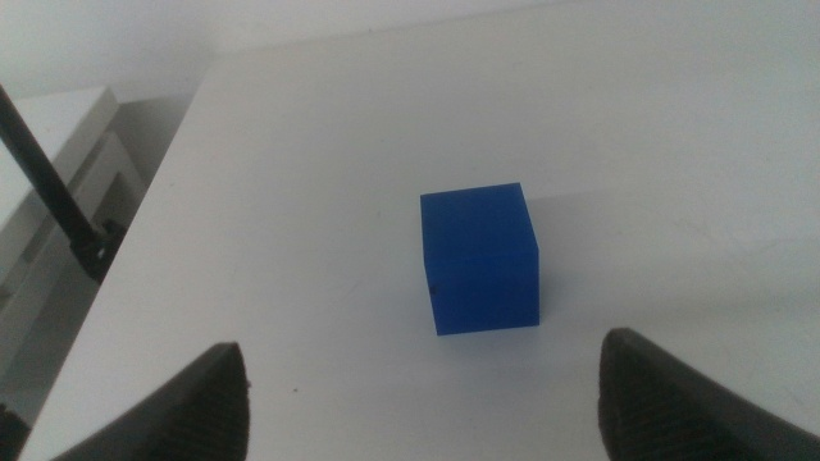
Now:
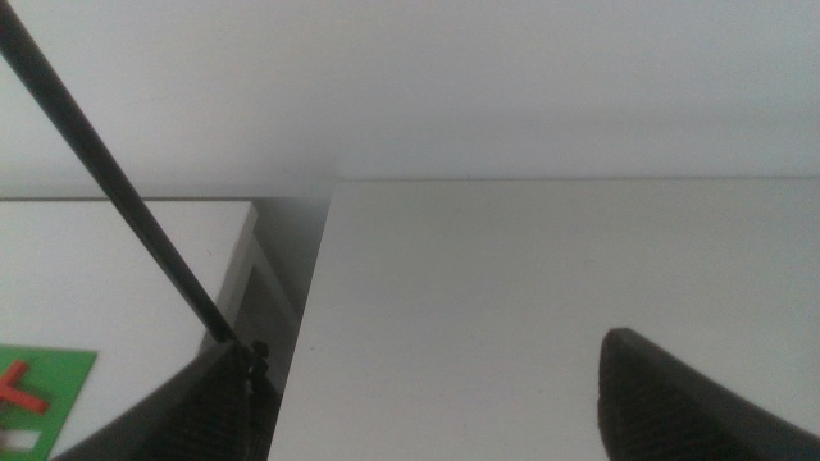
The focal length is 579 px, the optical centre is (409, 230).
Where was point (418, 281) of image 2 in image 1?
[304, 101]
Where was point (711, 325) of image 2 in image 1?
[657, 78]
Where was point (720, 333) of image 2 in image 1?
[669, 81]
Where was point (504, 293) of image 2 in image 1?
[408, 93]
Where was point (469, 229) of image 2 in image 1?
[366, 59]
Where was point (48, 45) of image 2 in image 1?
out of view
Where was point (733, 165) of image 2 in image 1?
out of view
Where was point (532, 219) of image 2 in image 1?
[438, 42]
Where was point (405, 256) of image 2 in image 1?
[289, 87]
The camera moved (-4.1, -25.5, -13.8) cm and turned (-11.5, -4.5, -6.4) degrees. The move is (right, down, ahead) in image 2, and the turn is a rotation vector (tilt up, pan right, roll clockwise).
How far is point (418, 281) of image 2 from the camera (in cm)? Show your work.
In image 1: (304, 101)
Lens distortion: small
Corrected for the turn = (304, 101) rotated by (11.5, 4.5, 6.4) degrees = (367, -36)
Parallax in y = -36 − 281 = -317 px
Pixels from centre = -36 − 230 = -266 px
Depth = (focal length × move down − pixels from centre × move ahead) ÷ parallax = (579 × (-25.5) − (-266) × (-13.8)) ÷ (-317) = (-14764.5 − 3670.8) ÷ (-317) = -18435.3 ÷ (-317) = 58.2 cm
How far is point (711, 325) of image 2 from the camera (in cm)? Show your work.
In image 1: (657, 78)
Lens distortion: small
Corrected for the turn = (657, 78) rotated by (11.5, 4.5, 6.4) degrees = (758, -28)
Parallax in y = -28 − 325 = -353 px
Pixels from centre = -28 − 230 = -258 px
Depth = (focal length × move down − pixels from centre × move ahead) ÷ parallax = (579 × (-25.5) − (-258) × (-13.8)) ÷ (-353) = (-14764.5 − 3560.4) ÷ (-353) = -18324.9 ÷ (-353) = 51.9 cm
